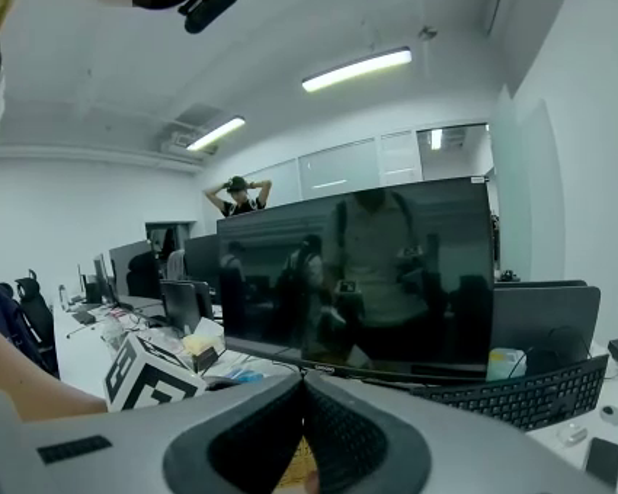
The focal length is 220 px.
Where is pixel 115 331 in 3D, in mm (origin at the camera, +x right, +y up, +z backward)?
(-721, -303, -617)

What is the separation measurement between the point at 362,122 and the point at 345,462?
3.159m

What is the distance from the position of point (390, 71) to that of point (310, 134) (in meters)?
1.356

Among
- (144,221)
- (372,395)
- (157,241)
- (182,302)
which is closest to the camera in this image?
(372,395)

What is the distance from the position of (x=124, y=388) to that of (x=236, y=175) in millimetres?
4012

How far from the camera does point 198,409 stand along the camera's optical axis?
0.199 feet

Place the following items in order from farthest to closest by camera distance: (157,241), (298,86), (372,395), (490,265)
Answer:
(157,241)
(298,86)
(490,265)
(372,395)

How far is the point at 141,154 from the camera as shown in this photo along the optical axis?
10.093 ft

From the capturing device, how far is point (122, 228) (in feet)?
10.138

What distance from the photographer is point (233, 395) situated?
7.4cm

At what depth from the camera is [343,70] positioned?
194.7cm

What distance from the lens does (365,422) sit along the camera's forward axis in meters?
0.059

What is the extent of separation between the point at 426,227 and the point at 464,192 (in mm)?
88

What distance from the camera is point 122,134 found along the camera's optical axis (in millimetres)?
2857

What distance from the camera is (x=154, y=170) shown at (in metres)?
3.581

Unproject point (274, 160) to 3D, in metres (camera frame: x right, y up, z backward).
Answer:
(-0.538, 1.354, -3.303)

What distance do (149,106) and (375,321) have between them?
4.053m

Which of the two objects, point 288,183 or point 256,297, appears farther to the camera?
point 288,183

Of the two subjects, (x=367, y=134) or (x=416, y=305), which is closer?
(x=416, y=305)

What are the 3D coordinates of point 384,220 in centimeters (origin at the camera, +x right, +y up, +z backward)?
(13.5, 4.9, -38.1)

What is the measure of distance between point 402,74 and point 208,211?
156.60 inches

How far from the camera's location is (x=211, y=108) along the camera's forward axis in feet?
10.246

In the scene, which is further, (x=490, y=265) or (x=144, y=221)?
(x=144, y=221)
